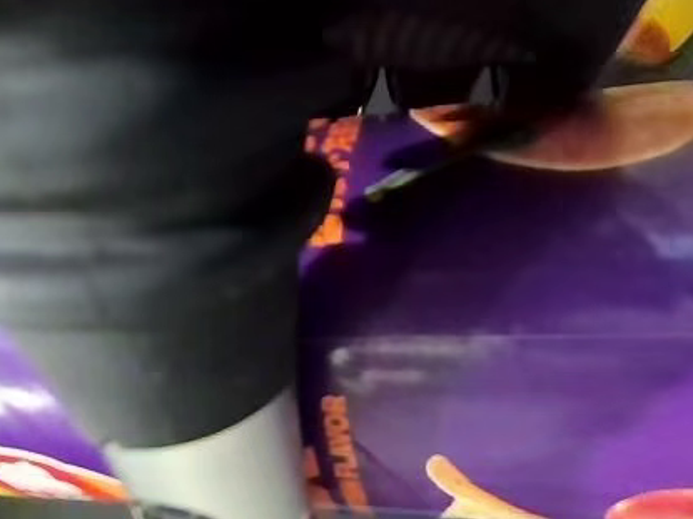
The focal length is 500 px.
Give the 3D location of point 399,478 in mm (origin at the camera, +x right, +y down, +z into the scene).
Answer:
(9, 37, 83)

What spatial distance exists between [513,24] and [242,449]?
0.237 ft

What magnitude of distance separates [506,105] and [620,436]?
0.193ft

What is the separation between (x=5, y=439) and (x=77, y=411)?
42mm

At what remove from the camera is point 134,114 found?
0.150ft

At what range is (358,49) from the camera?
0.07 m

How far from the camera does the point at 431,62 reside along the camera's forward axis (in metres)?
0.08

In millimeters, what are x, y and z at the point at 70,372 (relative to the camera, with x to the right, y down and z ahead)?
(-33, 14, 60)

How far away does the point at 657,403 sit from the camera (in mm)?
70

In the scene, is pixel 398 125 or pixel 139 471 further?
pixel 398 125

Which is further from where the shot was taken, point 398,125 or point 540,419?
point 398,125

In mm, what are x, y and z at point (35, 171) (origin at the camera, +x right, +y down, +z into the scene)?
(-29, -8, 47)

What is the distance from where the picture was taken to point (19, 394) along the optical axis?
8.8cm

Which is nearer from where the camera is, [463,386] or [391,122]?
[463,386]

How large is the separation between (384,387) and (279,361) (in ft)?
0.06

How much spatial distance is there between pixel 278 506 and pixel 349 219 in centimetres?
4.7

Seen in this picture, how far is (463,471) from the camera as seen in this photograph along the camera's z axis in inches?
3.15

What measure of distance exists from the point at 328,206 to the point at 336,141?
0.03 m

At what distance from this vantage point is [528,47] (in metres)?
0.08

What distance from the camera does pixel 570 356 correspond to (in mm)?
70

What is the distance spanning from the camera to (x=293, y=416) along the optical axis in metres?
0.07
